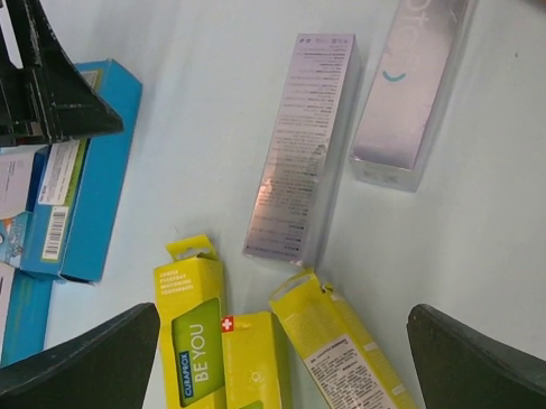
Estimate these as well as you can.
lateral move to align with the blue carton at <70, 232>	Left by 17 centimetres
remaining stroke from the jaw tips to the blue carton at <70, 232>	16 centimetres
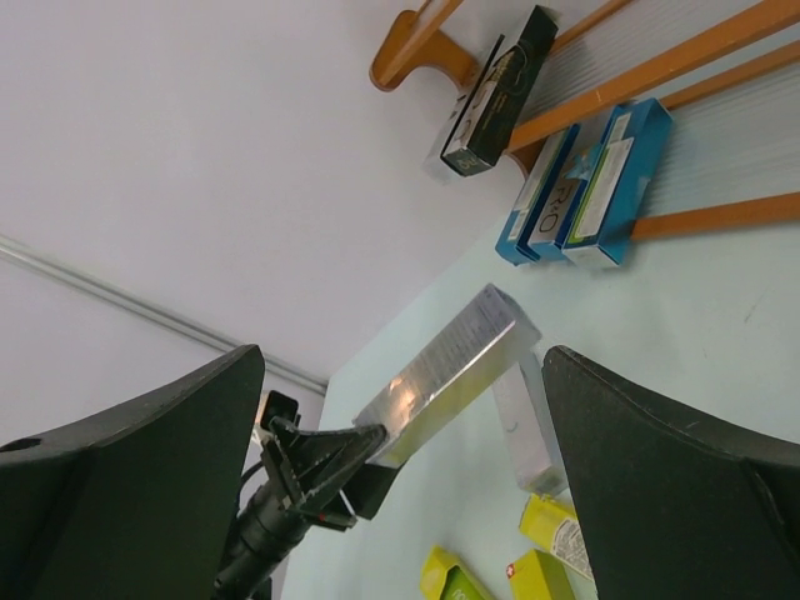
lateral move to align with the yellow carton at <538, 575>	Right by 11 centimetres
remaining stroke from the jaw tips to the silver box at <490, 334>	12 centimetres
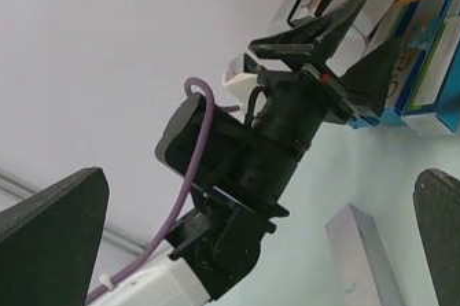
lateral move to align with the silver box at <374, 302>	Right by 11 centimetres
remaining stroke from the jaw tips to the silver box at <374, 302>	10 centimetres
